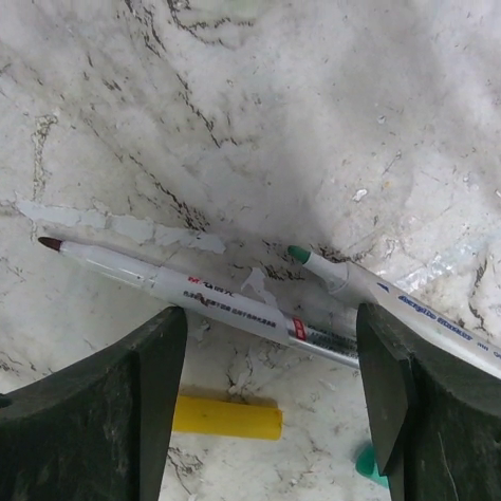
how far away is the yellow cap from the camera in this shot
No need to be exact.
~158 mm.
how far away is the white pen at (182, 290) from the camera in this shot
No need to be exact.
~146 mm.
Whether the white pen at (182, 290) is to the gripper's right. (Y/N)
N.
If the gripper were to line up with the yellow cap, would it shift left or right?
Left.
